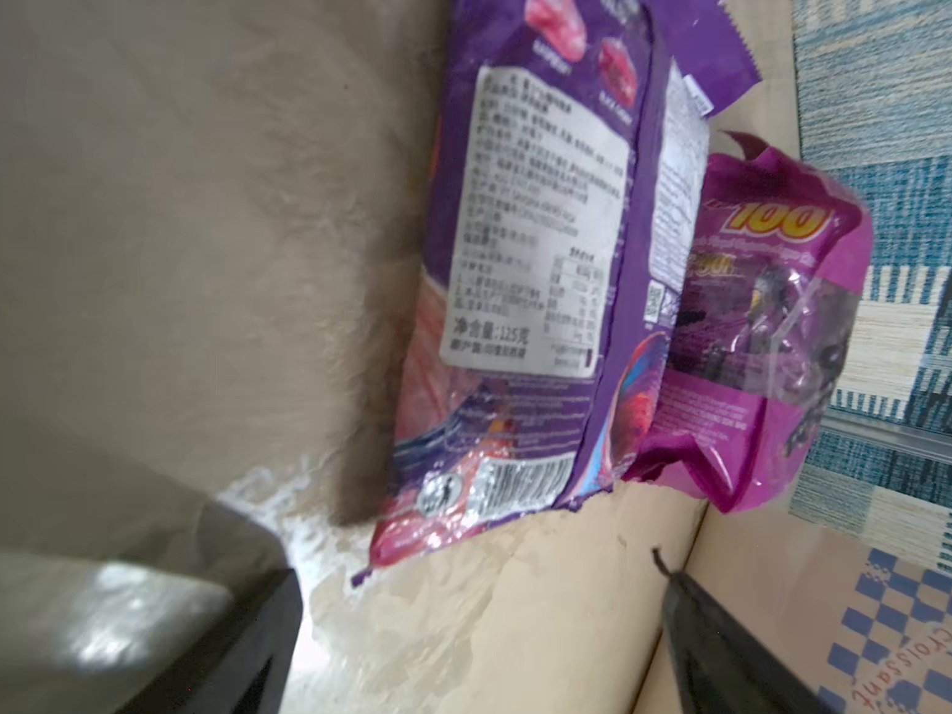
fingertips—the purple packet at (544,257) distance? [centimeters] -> Approximately 7cm.
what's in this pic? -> Two shiny purple and magenta packets lie on a glossy beige surface beside a blue and cream patterned material, with dark gripper fingers at the bottom edge.
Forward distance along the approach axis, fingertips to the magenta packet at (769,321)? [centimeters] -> Approximately 9cm.
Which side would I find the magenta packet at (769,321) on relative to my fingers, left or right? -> Right.
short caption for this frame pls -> Gripper near two snack-style packets
